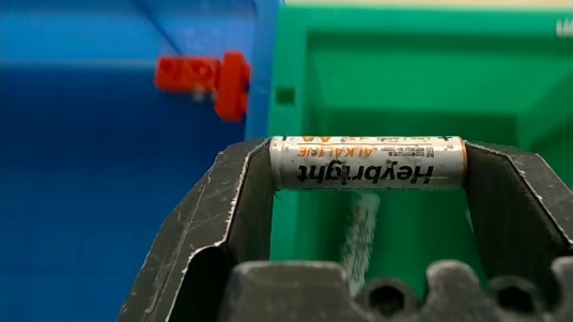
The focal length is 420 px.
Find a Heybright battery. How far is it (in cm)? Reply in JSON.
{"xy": [369, 163], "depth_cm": 9.8}
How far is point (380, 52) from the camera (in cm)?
14.4
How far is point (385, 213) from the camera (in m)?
0.195
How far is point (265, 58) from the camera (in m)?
0.157
